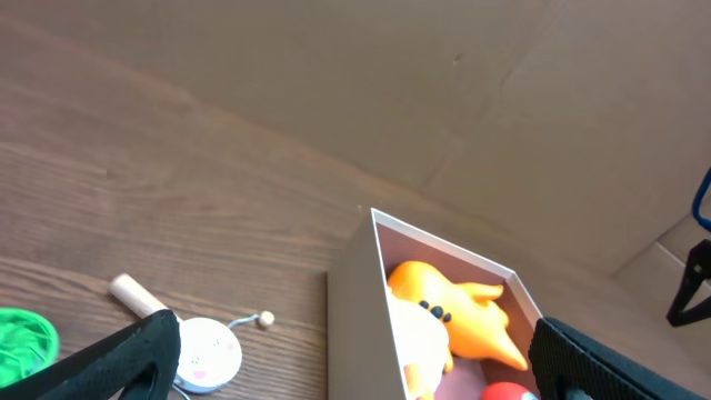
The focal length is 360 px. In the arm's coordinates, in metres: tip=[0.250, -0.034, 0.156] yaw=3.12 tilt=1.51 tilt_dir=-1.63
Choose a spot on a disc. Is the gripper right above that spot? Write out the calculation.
Disc: at (22, 338)
Where the gripper would land: below the picture
Error right in the picture ≈ -0.108 m
Error up in the picture ≈ 0.057 m
Picture right, in the arm's axes = (cos(yaw), sin(yaw)) = (cos(3.12), sin(3.12)) = (-1.000, 0.022)
Picture up, in the arm's axes = (-sin(yaw), cos(yaw)) = (-0.022, -1.000)
Move = error right * picture right + error up * picture up = -0.108 * (-1.000, 0.022) + 0.057 * (-0.022, -1.000) = (0.107, -0.059) m
Target = tip + move = (0.250, -0.034) + (0.107, -0.059) = (0.357, -0.093) m
Distance to move = sqrt(0.107^2 + (-0.059)^2) = 0.122 m
Lined up (within 0.02 m)? 0.122 >= 0.02, so no
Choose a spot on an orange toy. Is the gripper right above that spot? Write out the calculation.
Orange toy: at (456, 317)
Where the gripper would land: below the picture
Error right in the picture ≈ 0.176 m
Error up in the picture ≈ 0.175 m
Picture right, in the arm's axes = (cos(yaw), sin(yaw)) = (cos(3.12), sin(3.12)) = (-1.000, 0.022)
Picture up, in the arm's axes = (-sin(yaw), cos(yaw)) = (-0.022, -1.000)
Move = error right * picture right + error up * picture up = 0.176 * (-1.000, 0.022) + 0.175 * (-0.022, -1.000) = (-0.180, -0.171) m
Target = tip + move = (0.250, -0.034) + (-0.180, -0.171) = (0.070, -0.205) m
Distance to move = sqrt((-0.180)^2 + (-0.171)^2) = 0.248 m
Lined up (within 0.02 m)? 0.248 >= 0.02, so no
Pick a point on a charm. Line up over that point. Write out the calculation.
Charm: at (209, 355)
Where the gripper would land: below the picture
Error right in the picture ≈ -0.017 m
Error up in the picture ≈ 0.090 m
Picture right, in the arm's axes = (cos(yaw), sin(yaw)) = (cos(3.12), sin(3.12)) = (-1.000, 0.022)
Picture up, in the arm's axes = (-sin(yaw), cos(yaw)) = (-0.022, -1.000)
Move = error right * picture right + error up * picture up = -0.017 * (-1.000, 0.022) + 0.090 * (-0.022, -1.000) = (0.015, -0.090) m
Target = tip + move = (0.250, -0.034) + (0.015, -0.090) = (0.265, -0.124) m
Distance to move = sqrt(0.015^2 + (-0.090)^2) = 0.091 m
Lined up to begin with (within 0.02 m)? 0.091 >= 0.02, so no
